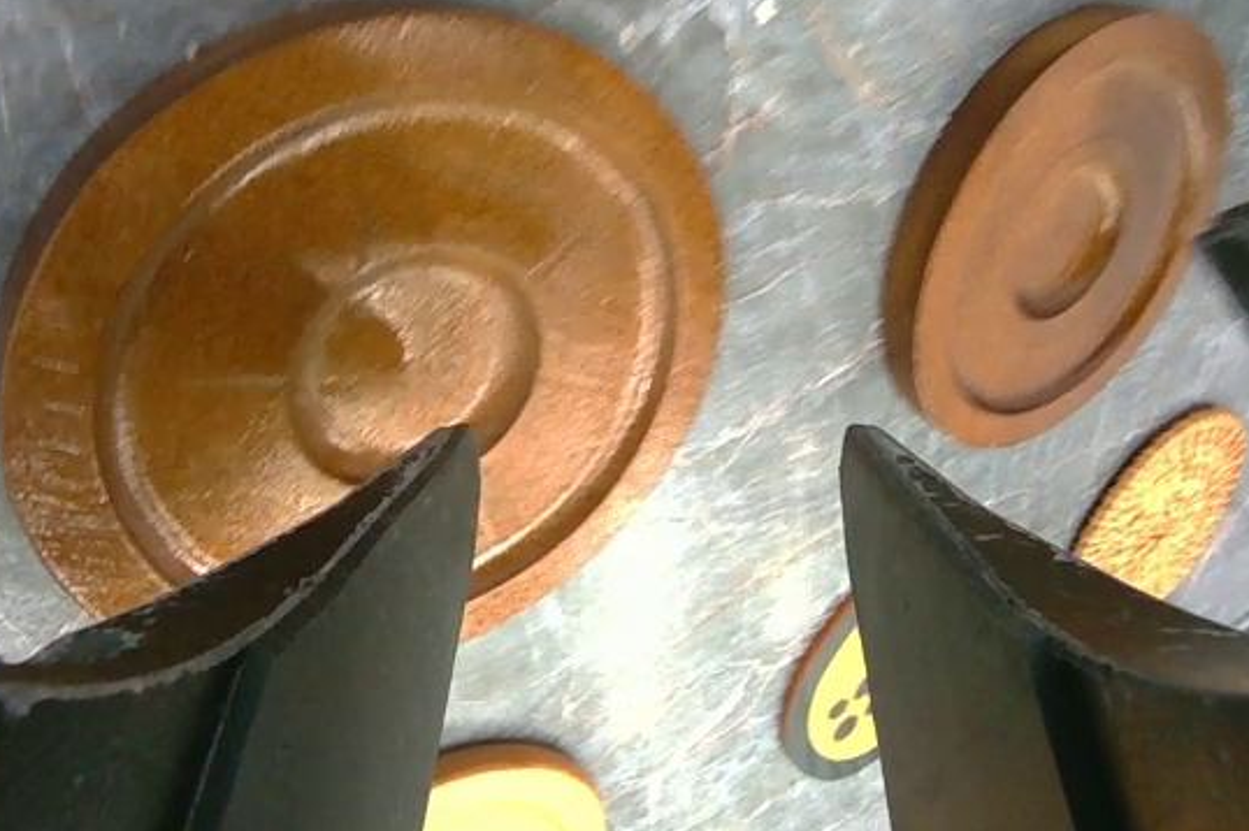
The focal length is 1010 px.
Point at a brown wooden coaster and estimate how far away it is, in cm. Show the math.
Pixel: (370, 247)
Opposite edges: (5, 296), (717, 336)
Size in the image = sqrt((717 - 5)^2 + (336 - 296)^2) = 713 px
Real size: about 10.7 cm
Distance from the camera = focal length * real size / size in the image = 1010 * 10.7 / 713 = 15.2 cm
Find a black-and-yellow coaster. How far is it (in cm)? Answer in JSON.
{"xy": [829, 736], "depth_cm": 29.3}
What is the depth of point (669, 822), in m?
0.268
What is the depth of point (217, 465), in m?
0.140
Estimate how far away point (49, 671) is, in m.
0.063
